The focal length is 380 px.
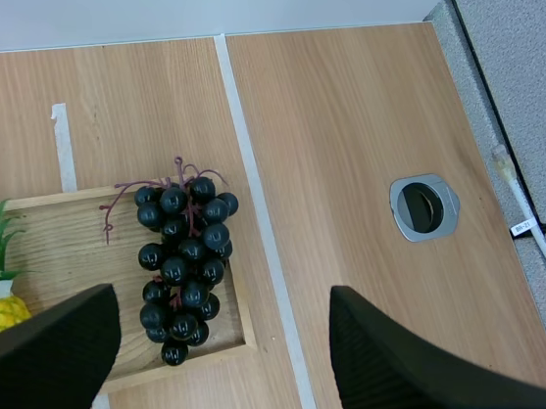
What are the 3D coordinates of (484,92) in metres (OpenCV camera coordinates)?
(0.234, -0.124, 0.418)

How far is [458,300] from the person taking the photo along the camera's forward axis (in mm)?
390

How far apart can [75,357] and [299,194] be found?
29.9cm

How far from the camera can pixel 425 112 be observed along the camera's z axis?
1.419ft

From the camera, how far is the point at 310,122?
0.398 metres

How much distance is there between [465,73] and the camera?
0.433 m

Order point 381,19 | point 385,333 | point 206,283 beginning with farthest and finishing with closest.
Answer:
1. point 381,19
2. point 206,283
3. point 385,333

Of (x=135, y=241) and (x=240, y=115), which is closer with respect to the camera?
(x=135, y=241)

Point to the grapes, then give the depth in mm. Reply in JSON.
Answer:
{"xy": [184, 261], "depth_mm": 278}

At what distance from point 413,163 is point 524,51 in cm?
14.7

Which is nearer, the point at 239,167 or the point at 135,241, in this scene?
the point at 135,241

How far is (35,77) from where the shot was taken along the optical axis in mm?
345

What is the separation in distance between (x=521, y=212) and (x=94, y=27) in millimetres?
464

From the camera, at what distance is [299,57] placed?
1.353ft

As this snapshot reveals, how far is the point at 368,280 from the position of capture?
14.71 inches

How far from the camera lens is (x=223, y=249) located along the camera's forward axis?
29.8 cm

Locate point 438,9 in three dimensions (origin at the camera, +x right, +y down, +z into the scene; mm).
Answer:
(197, -233, 445)

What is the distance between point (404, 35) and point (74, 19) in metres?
0.356
